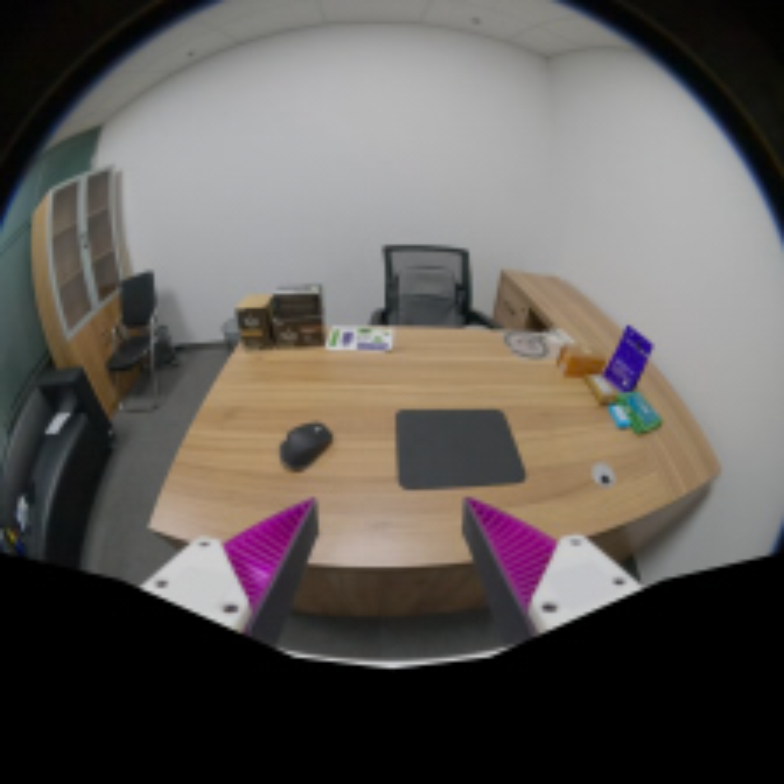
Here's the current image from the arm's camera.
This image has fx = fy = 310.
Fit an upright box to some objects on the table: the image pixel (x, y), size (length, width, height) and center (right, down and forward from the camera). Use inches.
1. black computer mouse: [302, 446], [4.3, 2.4, 1.8], [-6.5, 4.1, 22.5] in

